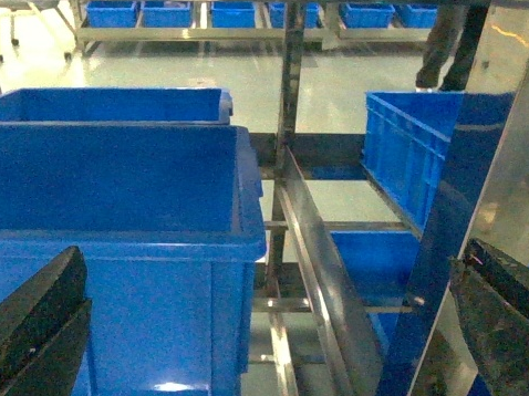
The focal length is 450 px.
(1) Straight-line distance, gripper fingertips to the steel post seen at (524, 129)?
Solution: Estimated at 14.3 centimeters.
